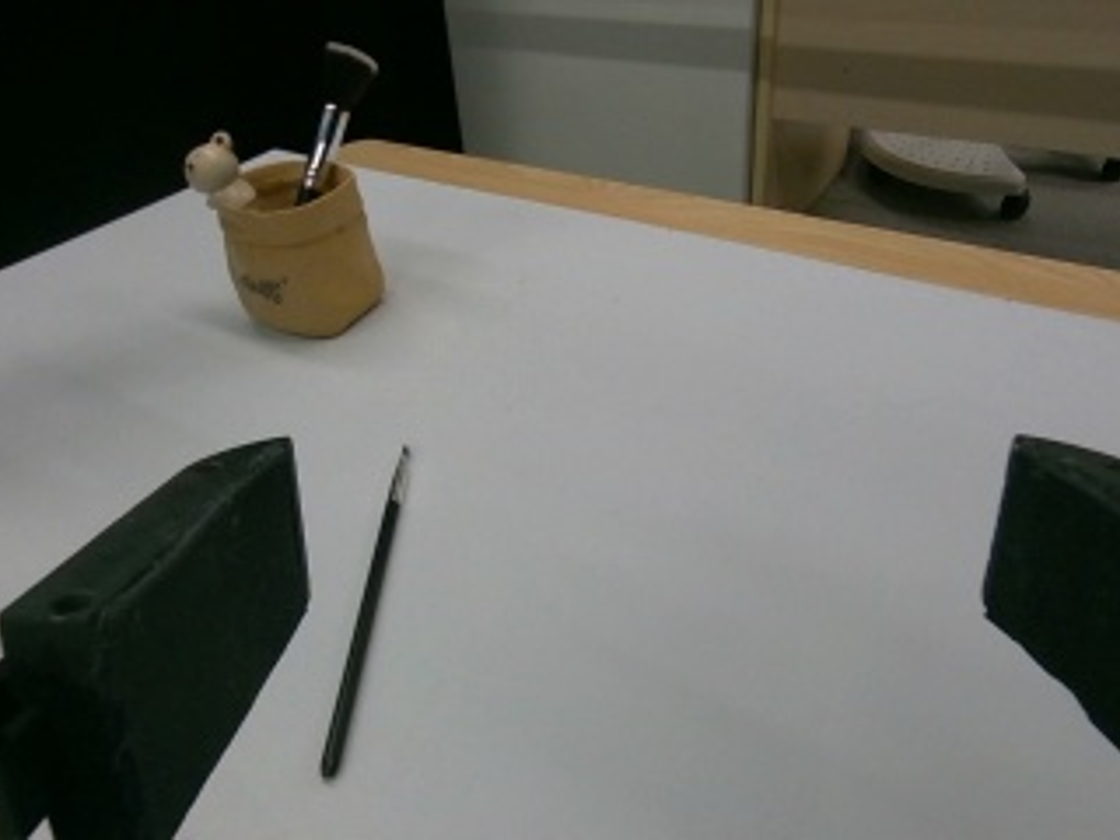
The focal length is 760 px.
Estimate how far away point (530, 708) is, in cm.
24.0
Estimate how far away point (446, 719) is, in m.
0.239
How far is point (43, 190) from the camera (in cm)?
98.3
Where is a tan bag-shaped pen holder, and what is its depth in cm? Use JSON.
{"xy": [302, 253], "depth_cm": 39.2}
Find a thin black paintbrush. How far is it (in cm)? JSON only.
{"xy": [348, 61], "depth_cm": 40.0}
